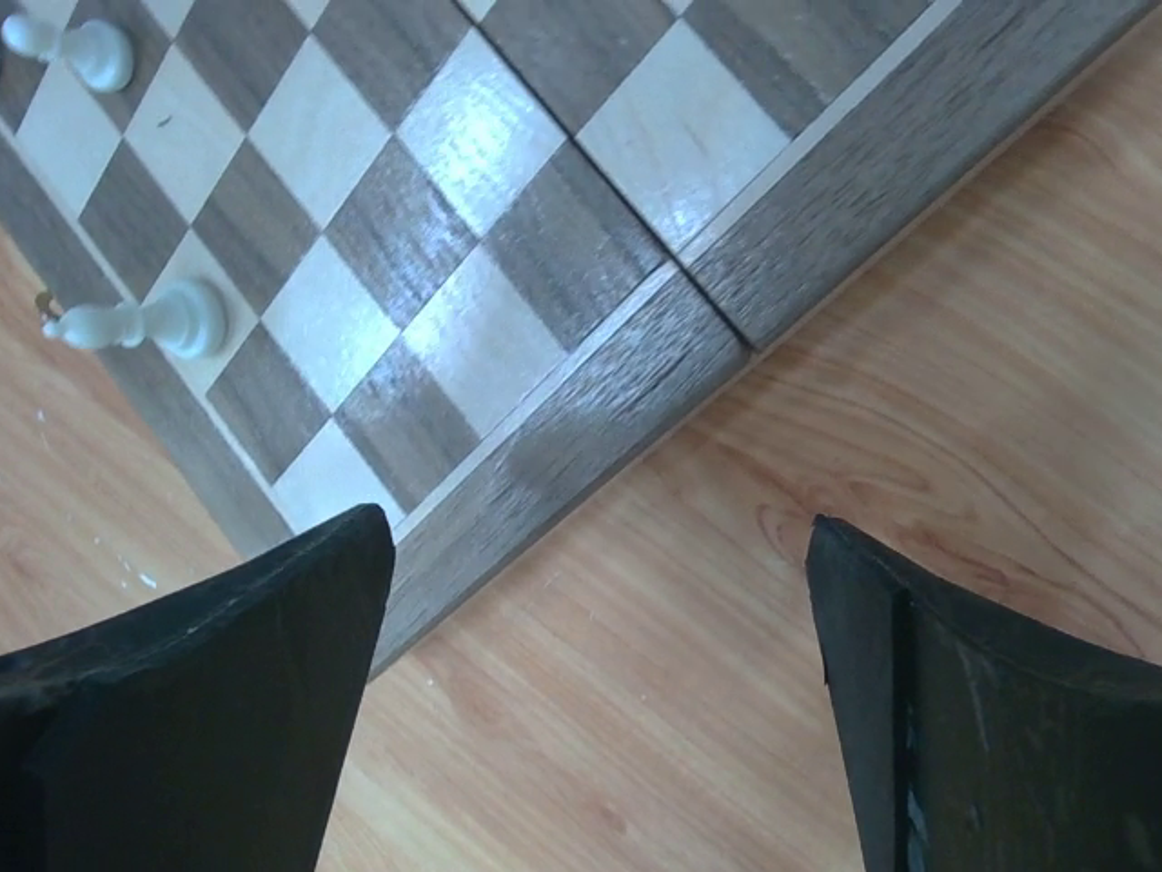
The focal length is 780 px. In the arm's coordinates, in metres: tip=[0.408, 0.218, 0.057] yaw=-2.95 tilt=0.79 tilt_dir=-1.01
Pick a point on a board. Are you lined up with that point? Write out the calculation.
Board: pixel (465, 237)
Going straight down, the gripper lands at: (661, 482)
Offset right in the picture ≈ -0.034 m
Offset up in the picture ≈ 0.056 m
Picture right, in the arm's axes = (cos(yaw), sin(yaw)) = (cos(-2.95), sin(-2.95)) = (-0.982, -0.190)
Picture up, in the arm's axes = (-sin(yaw), cos(yaw)) = (0.190, -0.982)
Move = offset right * picture right + offset up * picture up = -0.034 * (-0.982, -0.190) + 0.056 * (0.190, -0.982) = (0.044, -0.049) m
Target = tip + move = (0.408, 0.218) + (0.044, -0.049) = (0.452, 0.169) m
Distance to move = sqrt(0.044^2 + (-0.049)^2) = 0.066 m
Lined up (within 0.02 m)? 0.066 >= 0.02, so no
